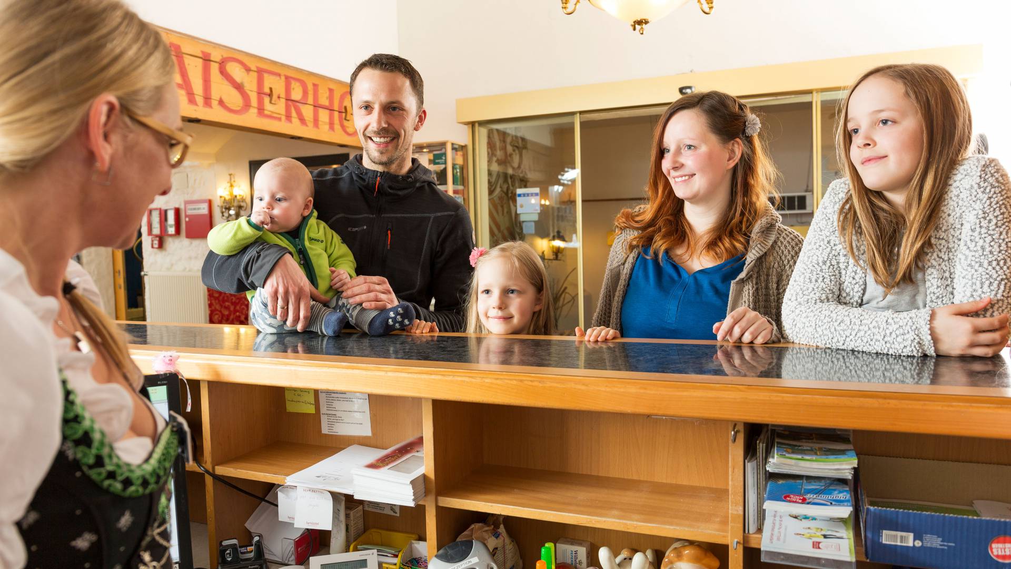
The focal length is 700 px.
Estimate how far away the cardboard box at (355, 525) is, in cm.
159.3
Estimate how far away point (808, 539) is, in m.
1.04
